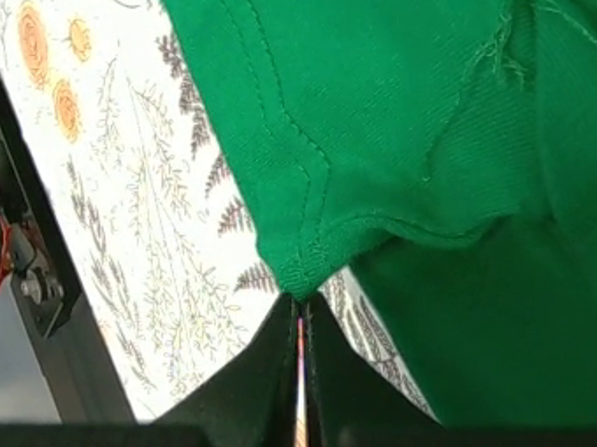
- Let me know the depth of the surface at <559, 53>.
(1) 6.8 centimetres (2) 9.8 centimetres (3) 4.7 centimetres
- 2
- What's farther from the viewpoint: the surface at <183, 258> or the surface at <274, 404>?
(1) the surface at <274, 404> (2) the surface at <183, 258>
- 2
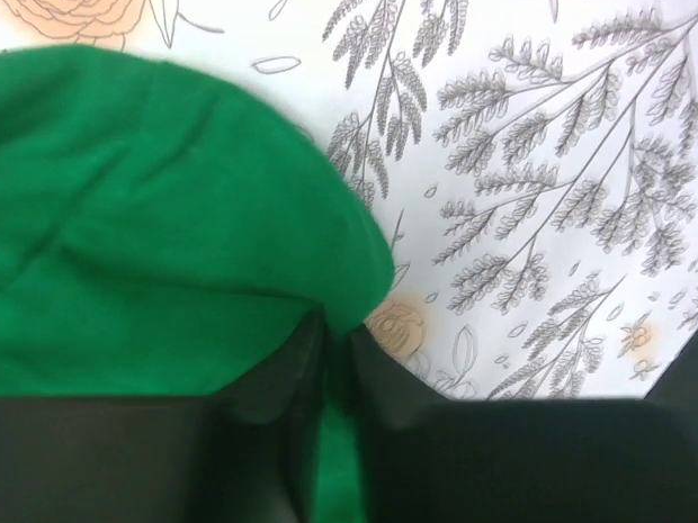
- Let me know the depth of the surface at <694, 336>.
(1) 8.0 centimetres (2) 17.3 centimetres (3) 3.7 centimetres
- 2
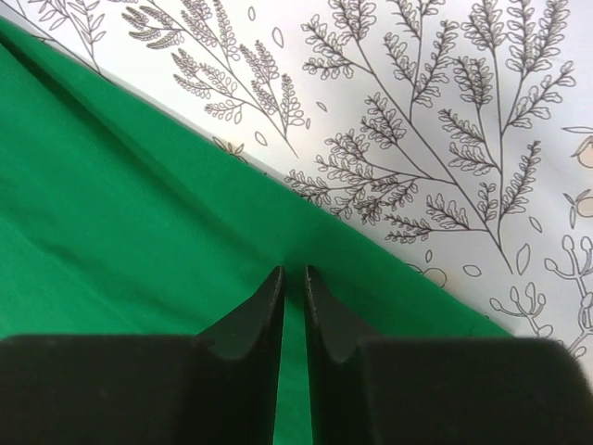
- Let me know the depth of the surface at <214, 184>.
(1) 15.2 centimetres (2) 2.4 centimetres (3) 8.2 centimetres (4) 4.4 centimetres
- 1
